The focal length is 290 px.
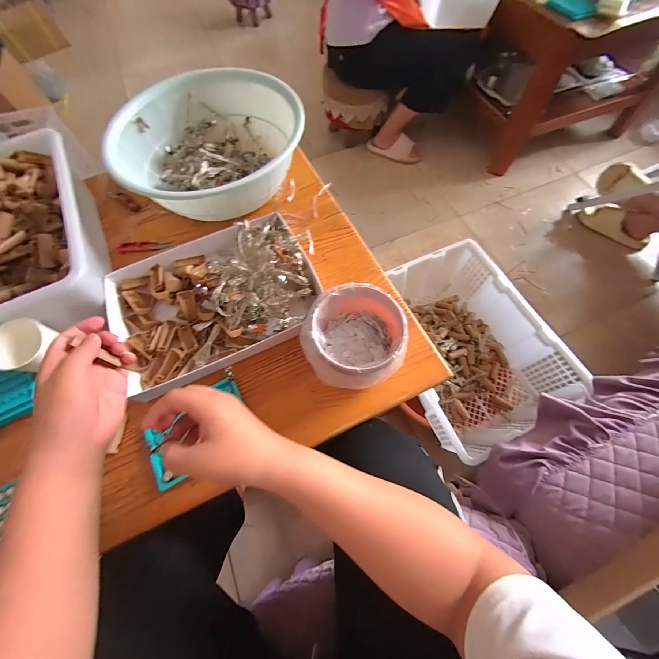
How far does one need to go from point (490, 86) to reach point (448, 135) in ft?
0.755

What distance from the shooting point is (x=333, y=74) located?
1.176 meters

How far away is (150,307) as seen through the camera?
0.465m

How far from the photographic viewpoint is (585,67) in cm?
123.0

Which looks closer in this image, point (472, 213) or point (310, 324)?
point (310, 324)

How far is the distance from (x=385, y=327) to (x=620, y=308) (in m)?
1.182

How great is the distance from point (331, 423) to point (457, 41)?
1.480m

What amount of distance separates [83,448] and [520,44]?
1648 millimetres

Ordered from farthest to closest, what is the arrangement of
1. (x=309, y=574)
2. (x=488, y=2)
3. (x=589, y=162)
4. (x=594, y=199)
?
1. (x=589, y=162)
2. (x=594, y=199)
3. (x=488, y=2)
4. (x=309, y=574)

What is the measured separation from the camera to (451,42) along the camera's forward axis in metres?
1.103

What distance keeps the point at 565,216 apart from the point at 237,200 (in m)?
1.366

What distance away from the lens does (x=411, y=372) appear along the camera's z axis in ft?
1.340

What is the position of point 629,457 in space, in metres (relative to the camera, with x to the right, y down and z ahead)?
(0.452, 0.193, 0.442)

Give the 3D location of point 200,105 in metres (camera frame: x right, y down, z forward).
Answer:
(-0.260, -0.451, 0.588)

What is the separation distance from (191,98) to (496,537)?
946 millimetres

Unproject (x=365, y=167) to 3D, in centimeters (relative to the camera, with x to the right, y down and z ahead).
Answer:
(16.7, -75.9, 137.3)

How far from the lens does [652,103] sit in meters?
1.291

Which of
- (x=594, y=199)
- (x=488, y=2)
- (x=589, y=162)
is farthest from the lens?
(x=589, y=162)

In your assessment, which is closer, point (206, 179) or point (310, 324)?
point (310, 324)

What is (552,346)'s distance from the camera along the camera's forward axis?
2.231 ft

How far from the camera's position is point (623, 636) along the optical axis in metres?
0.342

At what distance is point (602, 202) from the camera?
1129mm

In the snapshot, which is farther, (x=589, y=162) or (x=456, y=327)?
(x=589, y=162)
